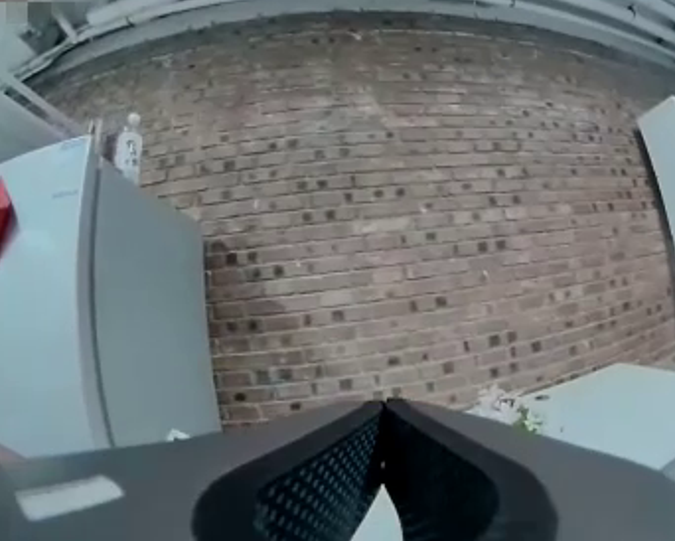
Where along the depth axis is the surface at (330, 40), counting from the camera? 44.4 inches
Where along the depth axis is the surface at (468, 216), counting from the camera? 40.5 inches
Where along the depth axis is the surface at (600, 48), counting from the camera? 44.1 inches
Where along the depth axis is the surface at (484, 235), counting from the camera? 40.1 inches
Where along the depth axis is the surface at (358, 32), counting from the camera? 44.6 inches
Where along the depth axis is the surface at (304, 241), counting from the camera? 40.6 inches
